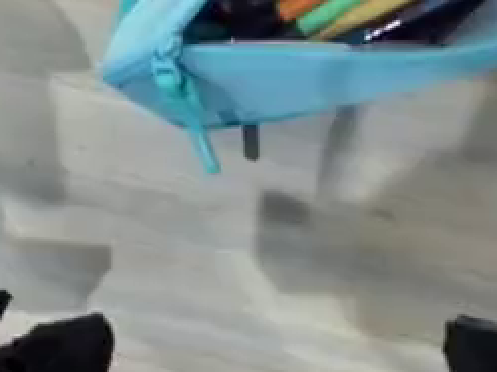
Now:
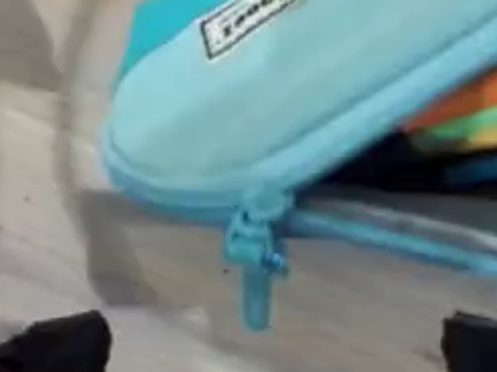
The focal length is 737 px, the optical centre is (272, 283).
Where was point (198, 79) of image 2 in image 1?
[147, 11]
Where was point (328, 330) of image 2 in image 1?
[299, 206]
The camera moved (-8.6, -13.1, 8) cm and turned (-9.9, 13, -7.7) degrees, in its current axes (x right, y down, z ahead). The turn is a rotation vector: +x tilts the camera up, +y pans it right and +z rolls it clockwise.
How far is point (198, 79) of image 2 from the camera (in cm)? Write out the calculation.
In image 1: (147, 11)
Lens distortion: small
Without the rotation = (147, 11) rotated by (9.9, -13, 7.7) degrees = (-1, -199)
Parallax in y = -199 - 79 = -278 px
Pixels from centre = -199 - 283 = -482 px
Depth = (focal length * move down - pixels from centre * move ahead) / parallax = (737 * (-13.1) - (-482) * 8) / (-278) = (-9654.7 - (-3856)) / (-278) = -5798.7 / (-278) = 20.9 cm
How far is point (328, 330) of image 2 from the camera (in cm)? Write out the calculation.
In image 1: (299, 206)
Lens distortion: small
Without the rotation = (299, 206) rotated by (9.9, -13, 7.7) degrees = (148, 64)
Parallax in y = 64 - 330 = -266 px
Pixels from centre = 64 - 283 = -219 px
Depth = (focal length * move down - pixels from centre * move ahead) / parallax = (737 * (-13.1) - (-219) * 8) / (-266) = (-9654.7 - (-1752)) / (-266) = -7902.7 / (-266) = 29.7 cm
